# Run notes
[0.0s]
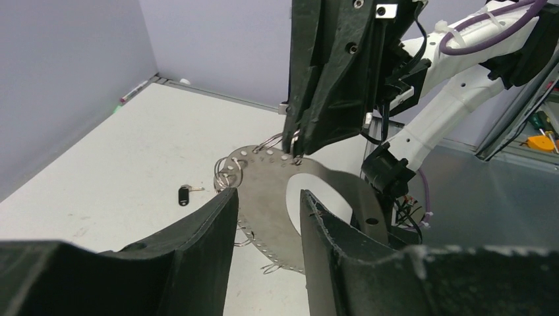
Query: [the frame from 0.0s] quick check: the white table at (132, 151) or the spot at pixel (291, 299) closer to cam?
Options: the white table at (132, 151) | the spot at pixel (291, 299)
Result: the spot at pixel (291, 299)
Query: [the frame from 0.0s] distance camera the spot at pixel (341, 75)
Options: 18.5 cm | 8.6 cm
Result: 18.5 cm
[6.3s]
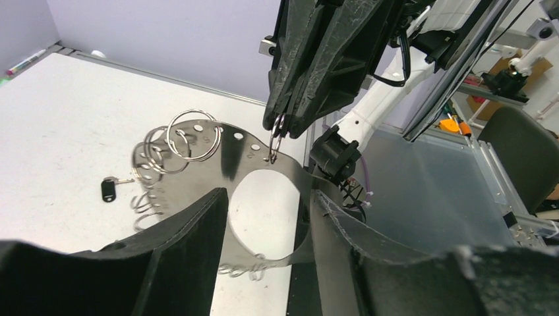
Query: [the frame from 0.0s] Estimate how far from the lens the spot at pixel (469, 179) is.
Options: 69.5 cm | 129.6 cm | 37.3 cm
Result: 69.5 cm
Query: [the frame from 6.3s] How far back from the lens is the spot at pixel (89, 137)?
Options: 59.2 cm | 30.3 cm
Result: 59.2 cm
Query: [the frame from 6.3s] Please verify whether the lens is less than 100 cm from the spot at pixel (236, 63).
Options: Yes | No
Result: Yes
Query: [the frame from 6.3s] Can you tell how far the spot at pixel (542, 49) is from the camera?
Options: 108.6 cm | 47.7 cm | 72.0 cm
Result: 108.6 cm
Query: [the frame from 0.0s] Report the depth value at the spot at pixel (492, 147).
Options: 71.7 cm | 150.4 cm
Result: 71.7 cm
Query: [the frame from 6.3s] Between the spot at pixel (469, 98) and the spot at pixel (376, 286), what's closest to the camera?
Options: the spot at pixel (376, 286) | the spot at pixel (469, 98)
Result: the spot at pixel (376, 286)
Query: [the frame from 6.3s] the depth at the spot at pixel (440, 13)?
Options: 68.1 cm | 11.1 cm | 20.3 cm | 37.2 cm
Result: 37.2 cm
